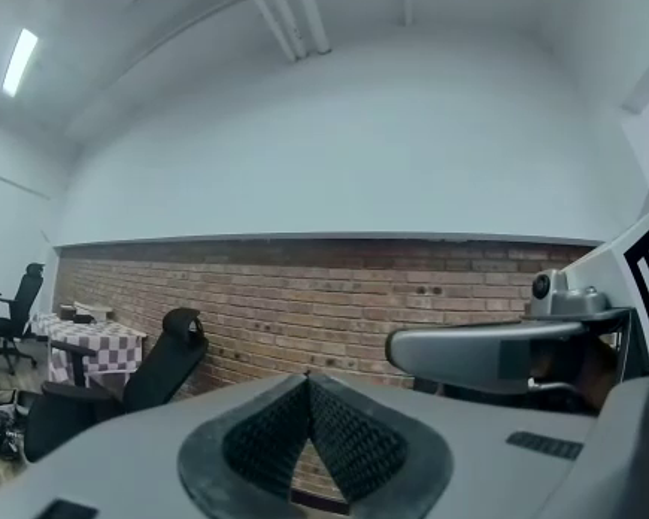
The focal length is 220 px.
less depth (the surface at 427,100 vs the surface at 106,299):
the surface at 427,100
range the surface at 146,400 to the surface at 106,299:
144.0 centimetres
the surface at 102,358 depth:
91.9 centimetres
